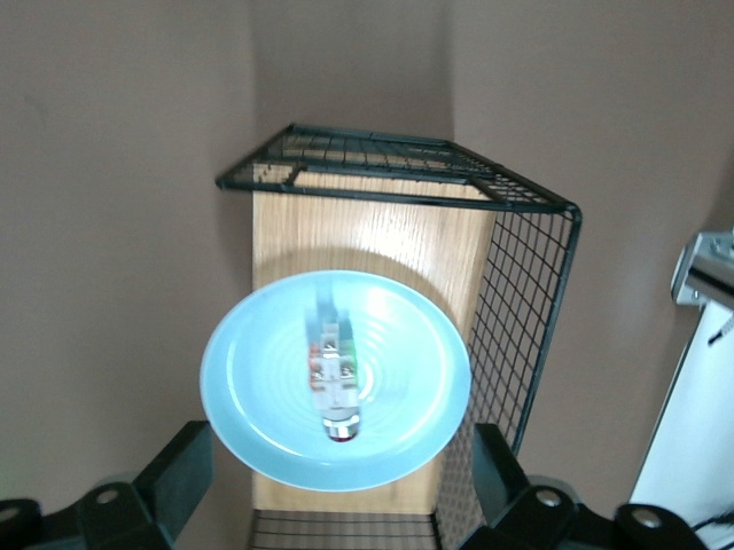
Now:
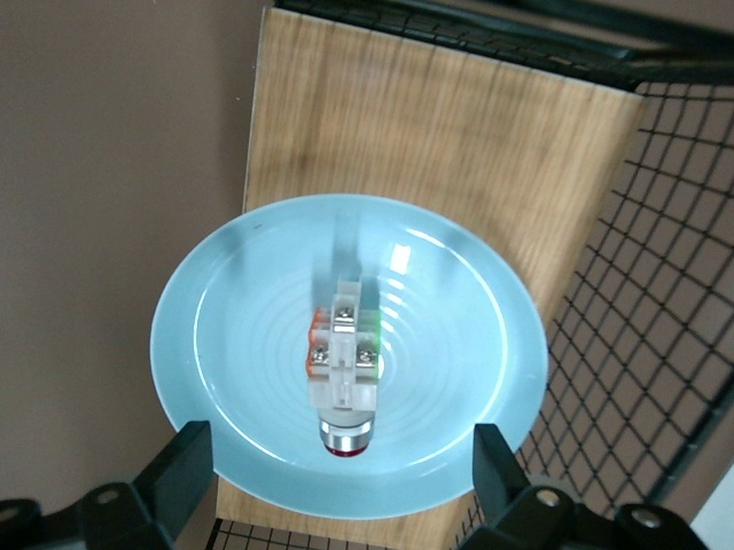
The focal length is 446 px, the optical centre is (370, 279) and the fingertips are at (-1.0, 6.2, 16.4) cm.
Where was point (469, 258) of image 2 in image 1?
[406, 299]
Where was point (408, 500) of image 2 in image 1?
[394, 470]
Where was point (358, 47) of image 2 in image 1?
[315, 181]
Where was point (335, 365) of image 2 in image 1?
[328, 379]
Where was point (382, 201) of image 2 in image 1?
[344, 272]
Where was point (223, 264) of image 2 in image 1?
[244, 323]
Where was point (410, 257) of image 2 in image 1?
[369, 303]
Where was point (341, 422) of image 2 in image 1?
[337, 417]
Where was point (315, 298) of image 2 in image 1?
[309, 337]
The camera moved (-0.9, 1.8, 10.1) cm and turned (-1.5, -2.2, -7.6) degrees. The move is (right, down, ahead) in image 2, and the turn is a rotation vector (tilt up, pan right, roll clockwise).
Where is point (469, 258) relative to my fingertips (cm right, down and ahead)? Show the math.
Same point in image 1: (406, 299)
Lens distortion: small
Without the rotation = (406, 299) rotated by (1.5, 2.2, 7.6) degrees = (421, 293)
Shift in x = 421 − 469 = -48 px
Pixels from centre = 421 − 370 = 51 px
Depth = (focal length × move right − pixels from centre × move ahead) / shift = (446 × (-0.9) − 51 × 10.1) / (-48) = (-401.4 − 515.1) / (-48) = -916.5 / (-48) = 19.1 cm
Right of the camera = (x − centre x) × depth / focal length = (469 − 370) × 19.1 / 446 = 4.2 cm
Down from the camera = (y − centre y) × depth / focal length = (258 − 279) × 19.1 / 446 = -0.9 cm
From the fingertips = (right, down, depth) − fingertips = (4.2, -0.9, 19.1) − (-1.0, 6.2, 16.4) = (5.2, -7.1, 2.7) cm
Would the fingertips close on that exact spot? no
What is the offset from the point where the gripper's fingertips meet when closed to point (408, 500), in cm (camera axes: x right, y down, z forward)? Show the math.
Same point in image 1: (394, 470)
Lens distortion: small
Without the rotation = (394, 470) rotated by (1.5, 2.2, 7.6) degrees = (386, 459)
Shift in y = 459 − 500 = -41 px
Pixels from centre = 459 − 279 = 180 px
Depth = (focal length × move down − pixels from centre × move ahead) / shift = (446 × 1.8 − 180 × 10.1) / (-41) = (802.8 − 1818) / (-41) = -1015.2 / (-41) = 24.8 cm
Right of the camera = (x − centre x) × depth / focal length = (408 − 370) × 24.8 / 446 = 2.1 cm
Down from the camera = (y − centre y) × depth / focal length = (500 − 279) × 24.8 / 446 = 12.3 cm
From the fingertips = (right, down, depth) − fingertips = (2.1, 12.3, 24.8) − (-1.0, 6.2, 16.4) = (3.1, 6.1, 8.4) cm
Would the fingertips close on that exact spot? no
